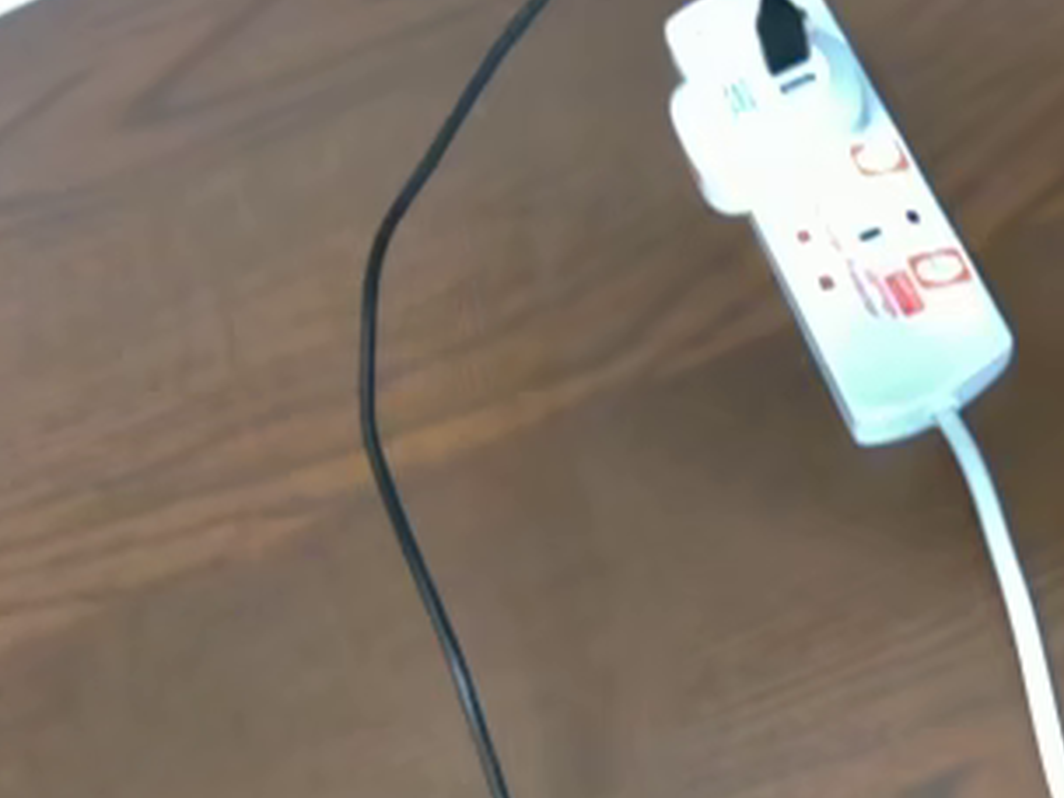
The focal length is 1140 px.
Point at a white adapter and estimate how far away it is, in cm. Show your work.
Position in the image: (796, 148)
Endpoints: (760, 244), (912, 157)
Apparent size = √((912 - 760)² + (244 - 157)²) = 175 px
Real size ≈ 6.7 cm
Distance = focal length × real size / apparent size = 1140 × 6.7 / 175 = 43.6 cm
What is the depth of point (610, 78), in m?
0.499
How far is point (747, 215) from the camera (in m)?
0.464
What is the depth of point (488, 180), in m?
0.496
